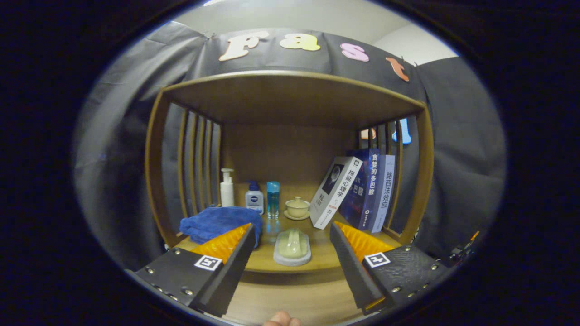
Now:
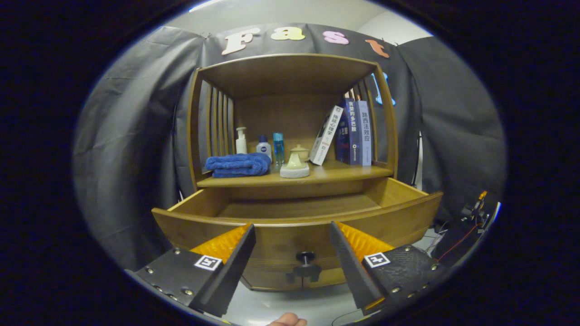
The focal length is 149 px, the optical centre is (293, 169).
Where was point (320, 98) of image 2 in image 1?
[331, 134]
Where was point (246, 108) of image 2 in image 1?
[237, 139]
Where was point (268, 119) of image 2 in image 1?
[263, 156]
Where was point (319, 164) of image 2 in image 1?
[321, 228]
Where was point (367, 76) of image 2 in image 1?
[405, 118]
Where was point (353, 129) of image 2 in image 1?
[371, 192]
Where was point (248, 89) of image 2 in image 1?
[240, 116]
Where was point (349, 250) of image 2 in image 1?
on the gripper
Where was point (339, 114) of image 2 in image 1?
[356, 170]
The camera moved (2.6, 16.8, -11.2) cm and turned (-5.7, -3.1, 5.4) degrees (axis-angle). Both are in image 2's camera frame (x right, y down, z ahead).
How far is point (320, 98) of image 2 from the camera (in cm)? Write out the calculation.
Same point in image 1: (331, 134)
Lens distortion: too large to triangulate
Depth ~ 63.2 cm
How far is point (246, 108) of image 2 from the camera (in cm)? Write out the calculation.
Same point in image 1: (237, 139)
Lens distortion: too large to triangulate
Depth ~ 63.0 cm
